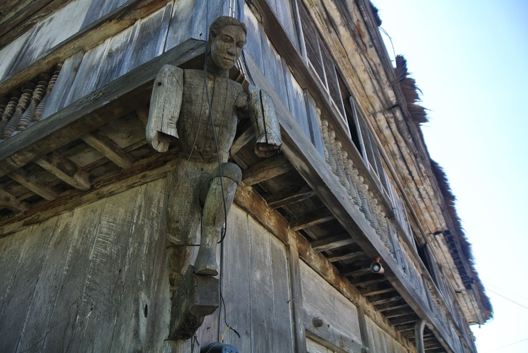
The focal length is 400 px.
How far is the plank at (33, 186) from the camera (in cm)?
277.9
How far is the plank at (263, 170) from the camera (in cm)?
278.8
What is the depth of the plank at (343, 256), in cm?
401.1
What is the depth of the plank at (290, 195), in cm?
302.9
